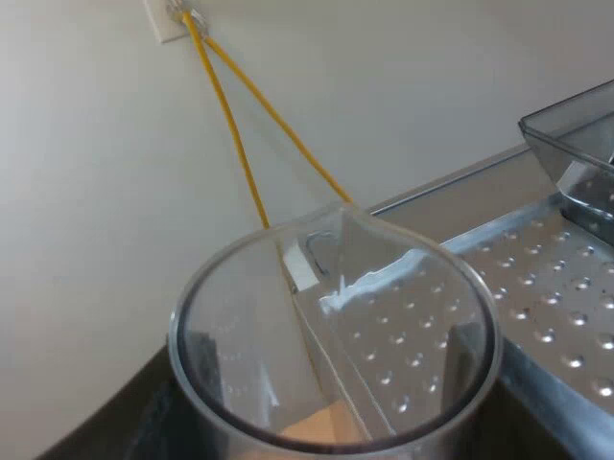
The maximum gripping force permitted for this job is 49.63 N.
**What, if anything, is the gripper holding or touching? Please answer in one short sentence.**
The gripper is holding a clear, transparent container with a rounded rim.

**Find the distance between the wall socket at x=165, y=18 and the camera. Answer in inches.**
35.8 in.

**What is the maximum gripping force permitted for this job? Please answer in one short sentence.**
The maximum permitted gripping force is 49.63 N.

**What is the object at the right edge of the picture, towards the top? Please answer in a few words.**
A transparent, open-topped bin

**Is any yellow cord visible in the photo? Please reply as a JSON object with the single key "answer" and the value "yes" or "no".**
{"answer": "yes"}

